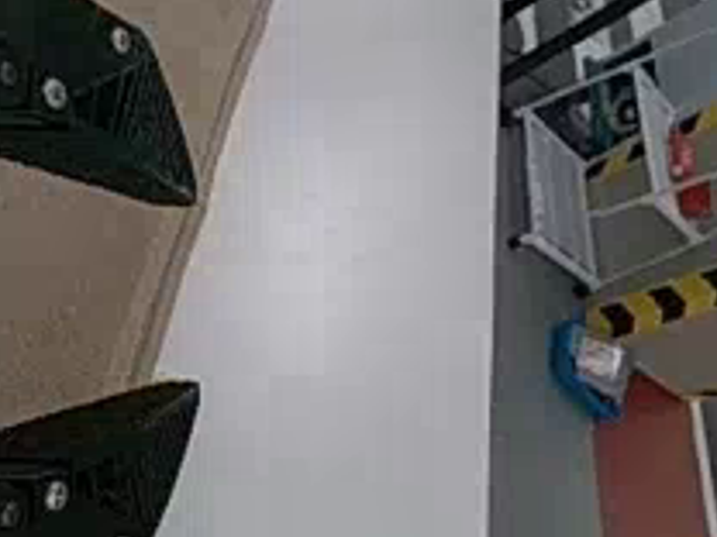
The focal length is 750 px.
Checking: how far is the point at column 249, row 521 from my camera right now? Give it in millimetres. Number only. 401
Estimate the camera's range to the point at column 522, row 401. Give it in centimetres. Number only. 208.2
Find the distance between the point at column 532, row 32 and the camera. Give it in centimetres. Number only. 306.8
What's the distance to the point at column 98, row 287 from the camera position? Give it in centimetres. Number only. 39.1
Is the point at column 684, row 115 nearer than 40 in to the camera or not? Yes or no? no
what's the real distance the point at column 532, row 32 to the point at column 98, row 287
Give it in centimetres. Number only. 298.1
